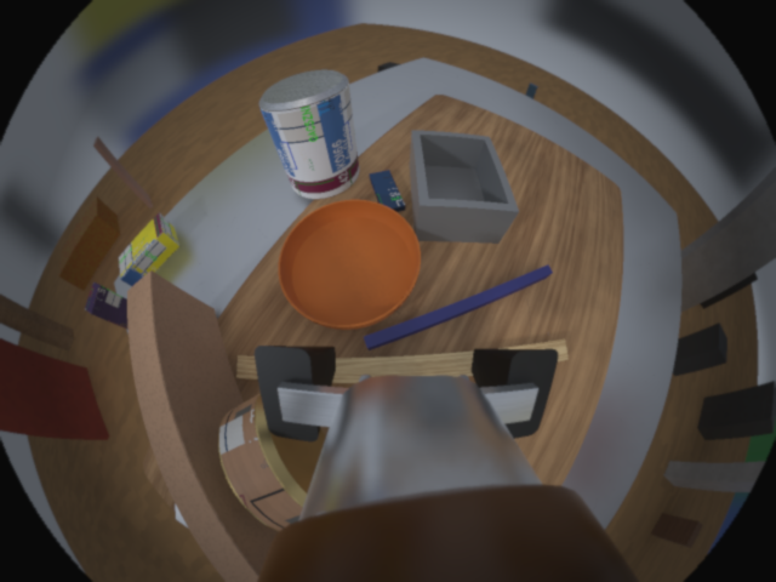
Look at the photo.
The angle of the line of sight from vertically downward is 22 deg.
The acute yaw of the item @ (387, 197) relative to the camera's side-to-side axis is 74 deg.
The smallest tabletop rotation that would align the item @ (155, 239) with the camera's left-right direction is 42 deg.
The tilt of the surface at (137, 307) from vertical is 90 deg.
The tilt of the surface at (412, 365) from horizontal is 0 deg.
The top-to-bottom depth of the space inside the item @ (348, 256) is 1.8 cm.
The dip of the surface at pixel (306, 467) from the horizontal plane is 90 deg.
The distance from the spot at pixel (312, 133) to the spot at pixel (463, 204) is 12.6 cm.
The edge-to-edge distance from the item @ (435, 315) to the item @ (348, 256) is 0.6 cm.
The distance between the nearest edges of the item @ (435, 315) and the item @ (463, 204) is 3.9 cm.
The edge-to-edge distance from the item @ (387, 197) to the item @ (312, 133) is 1.1 cm.
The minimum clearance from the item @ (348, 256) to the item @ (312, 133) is 2.5 cm.
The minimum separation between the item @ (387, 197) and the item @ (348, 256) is 0.6 cm.
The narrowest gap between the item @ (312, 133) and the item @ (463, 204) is 5.2 cm.
